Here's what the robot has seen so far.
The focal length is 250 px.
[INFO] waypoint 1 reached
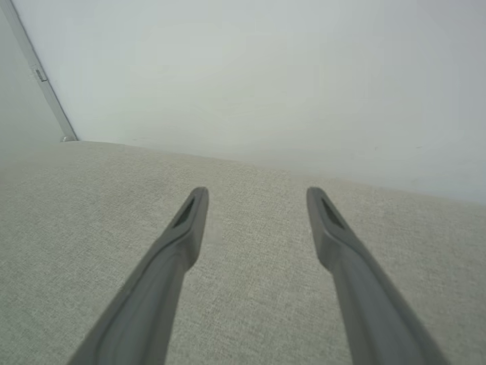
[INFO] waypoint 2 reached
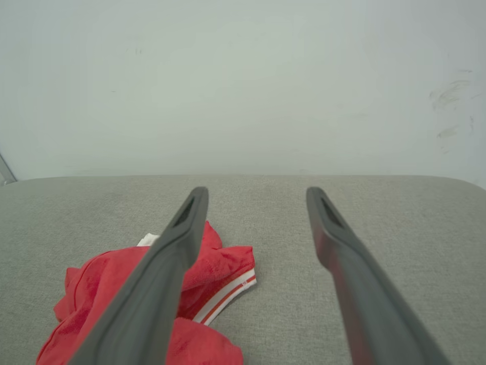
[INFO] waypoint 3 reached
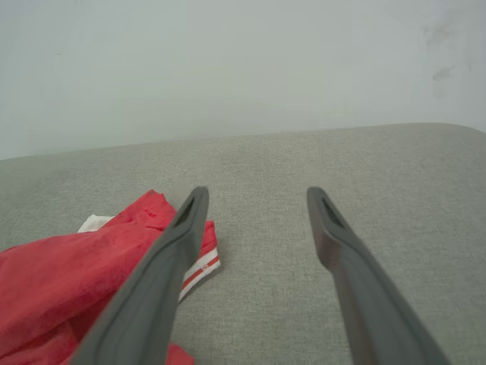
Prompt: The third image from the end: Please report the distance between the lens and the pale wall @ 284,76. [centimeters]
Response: 46.7 cm

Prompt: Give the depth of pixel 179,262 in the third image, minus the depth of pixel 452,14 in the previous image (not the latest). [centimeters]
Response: -37.9 cm

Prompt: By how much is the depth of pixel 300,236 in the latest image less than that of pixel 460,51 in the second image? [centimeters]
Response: 25.0 cm

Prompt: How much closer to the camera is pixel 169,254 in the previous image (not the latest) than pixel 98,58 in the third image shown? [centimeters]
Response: 48.4 cm

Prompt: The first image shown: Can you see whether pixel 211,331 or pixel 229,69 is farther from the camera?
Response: pixel 229,69

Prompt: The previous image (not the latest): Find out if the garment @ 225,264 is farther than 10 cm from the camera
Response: yes

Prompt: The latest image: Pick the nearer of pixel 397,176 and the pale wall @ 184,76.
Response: pixel 397,176

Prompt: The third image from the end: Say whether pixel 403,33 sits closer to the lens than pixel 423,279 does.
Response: no

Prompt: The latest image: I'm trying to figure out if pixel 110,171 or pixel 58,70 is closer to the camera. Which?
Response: pixel 110,171

